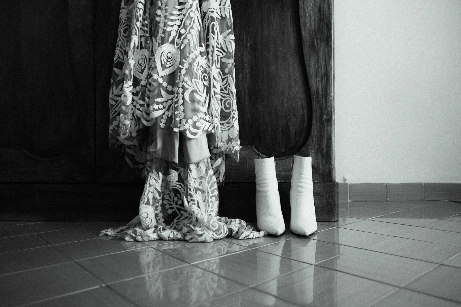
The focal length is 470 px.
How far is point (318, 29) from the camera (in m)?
1.59
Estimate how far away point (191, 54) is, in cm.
137.3
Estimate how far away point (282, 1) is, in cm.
160.6
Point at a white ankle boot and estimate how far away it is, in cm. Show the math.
Location: (268, 197)
Edge pixels: (264, 158), (272, 234)
Span in the image = √((272 - 264)² + (234 - 158)²) = 76 px
Real span ≈ 24.0 cm
Distance = focal length × real span / span in the image = 470 × 24.0 / 76 = 148.4 cm
